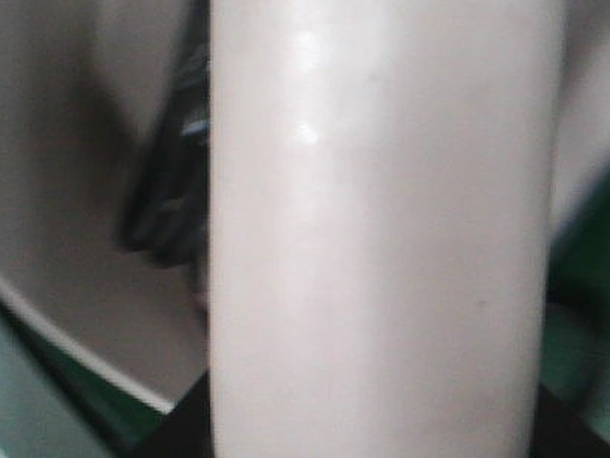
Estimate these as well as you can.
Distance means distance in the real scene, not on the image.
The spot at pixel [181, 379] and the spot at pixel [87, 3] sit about 4 inches from each other.
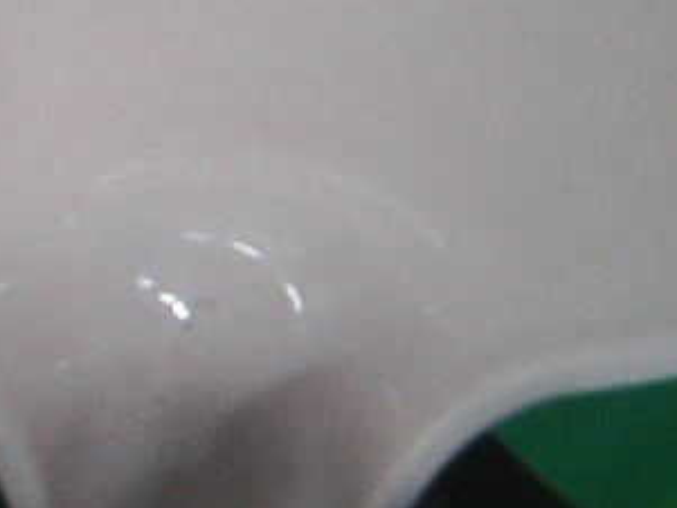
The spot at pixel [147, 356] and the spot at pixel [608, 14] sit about 3 inches from each other.
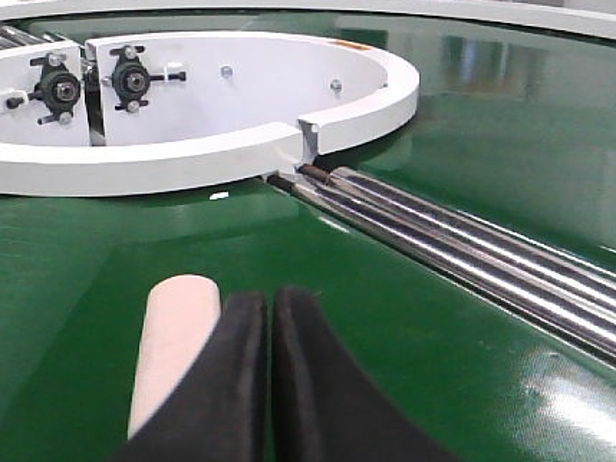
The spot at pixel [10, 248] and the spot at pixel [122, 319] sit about 5 inches from each other.
